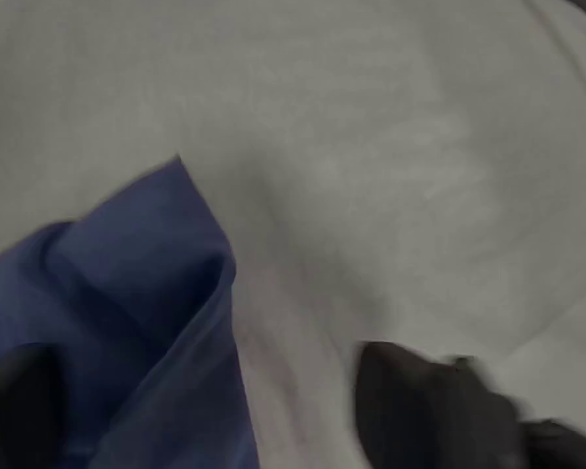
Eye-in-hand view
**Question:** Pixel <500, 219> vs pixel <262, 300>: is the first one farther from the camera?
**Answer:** yes

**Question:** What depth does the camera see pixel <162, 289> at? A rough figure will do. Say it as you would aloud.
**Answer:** thirteen centimetres

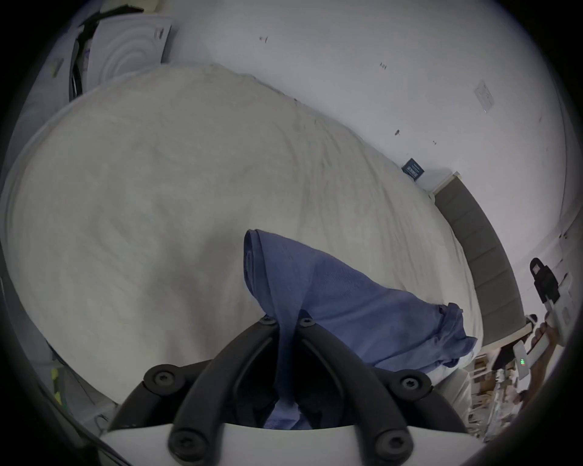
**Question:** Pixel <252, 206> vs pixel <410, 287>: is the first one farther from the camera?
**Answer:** no

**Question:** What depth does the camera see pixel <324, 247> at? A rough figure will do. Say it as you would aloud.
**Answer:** twenty-six centimetres

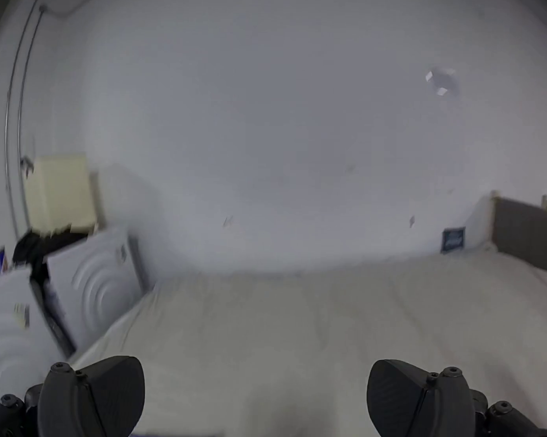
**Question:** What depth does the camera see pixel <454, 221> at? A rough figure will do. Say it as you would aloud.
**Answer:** one hundred three centimetres

